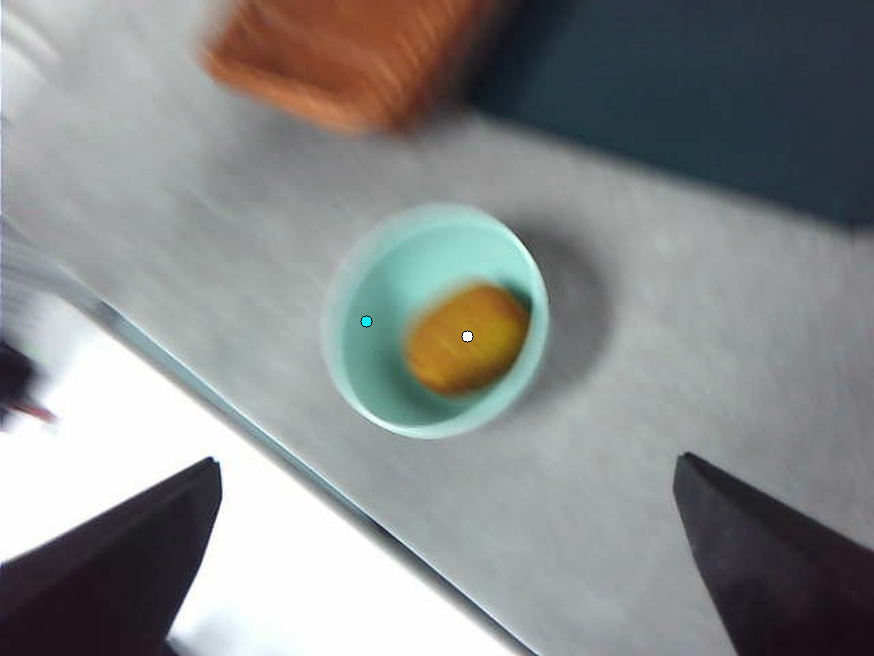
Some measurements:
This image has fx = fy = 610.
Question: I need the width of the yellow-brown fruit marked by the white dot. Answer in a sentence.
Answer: The span of the yellow-brown fruit marked by the white dot from edge to edge is 6.7 centimeters.

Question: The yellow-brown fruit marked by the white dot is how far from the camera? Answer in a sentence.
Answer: In this image, the depth of the yellow-brown fruit marked by the white dot is roughly 31.1 centimeters.

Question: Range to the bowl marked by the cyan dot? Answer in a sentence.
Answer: The depth of the bowl marked by the cyan dot is 34.6 centimeters.

